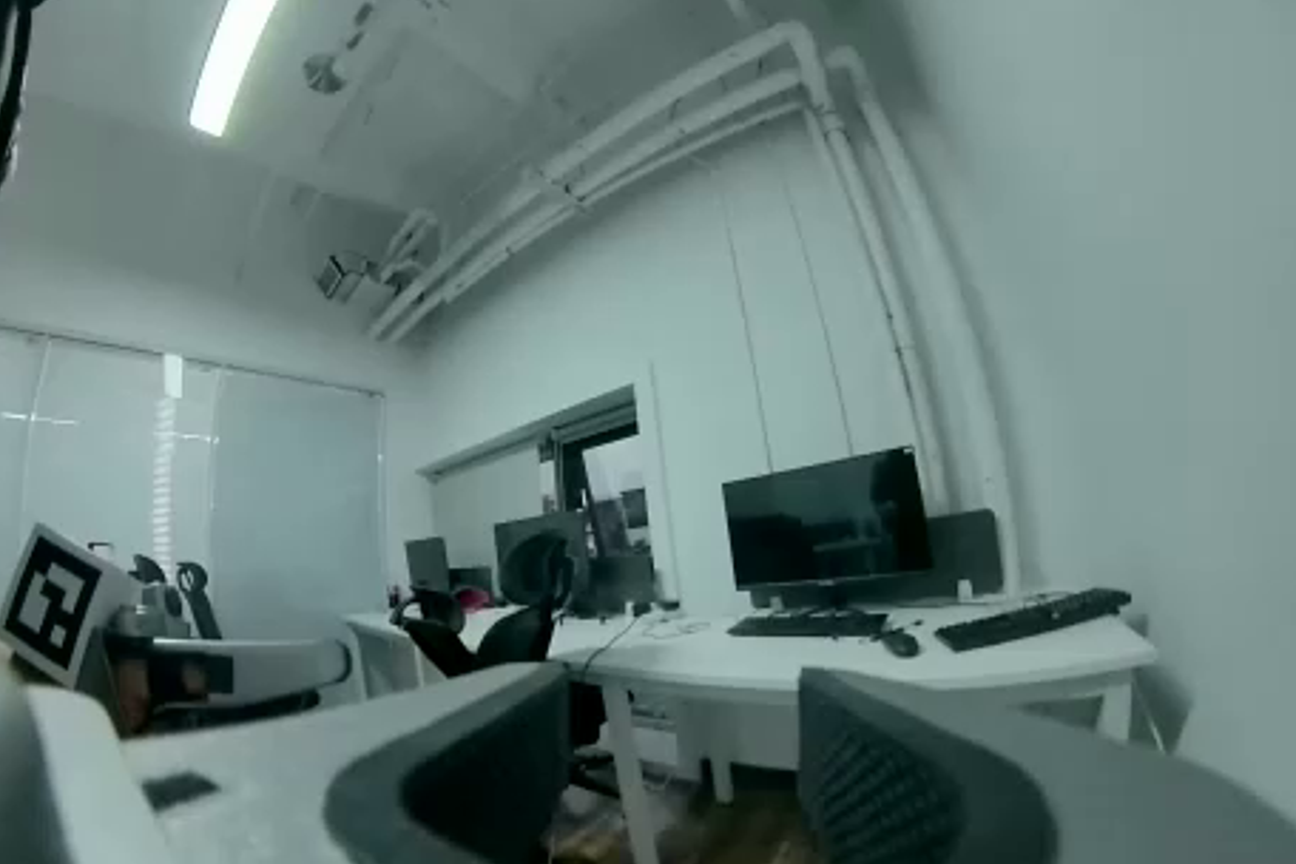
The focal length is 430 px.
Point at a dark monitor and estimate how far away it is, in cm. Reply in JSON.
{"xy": [839, 518], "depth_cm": 123.1}
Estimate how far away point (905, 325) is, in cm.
132.5
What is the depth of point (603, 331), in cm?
207.6
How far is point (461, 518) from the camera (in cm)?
279.9
